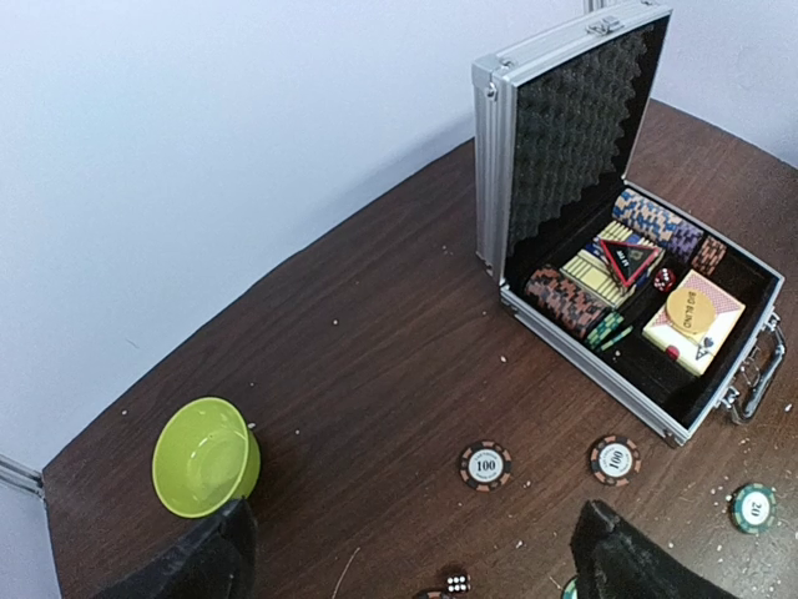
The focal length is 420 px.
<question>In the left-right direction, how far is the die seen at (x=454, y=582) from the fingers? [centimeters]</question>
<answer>3.0 cm to the right</answer>
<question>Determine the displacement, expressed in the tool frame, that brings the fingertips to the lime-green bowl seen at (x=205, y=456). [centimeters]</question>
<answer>20.5 cm to the left, 19.3 cm down, 20.9 cm forward</answer>
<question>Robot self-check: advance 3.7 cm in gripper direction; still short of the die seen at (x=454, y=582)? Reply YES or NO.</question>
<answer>YES</answer>
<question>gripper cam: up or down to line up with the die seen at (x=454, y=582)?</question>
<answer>down</answer>
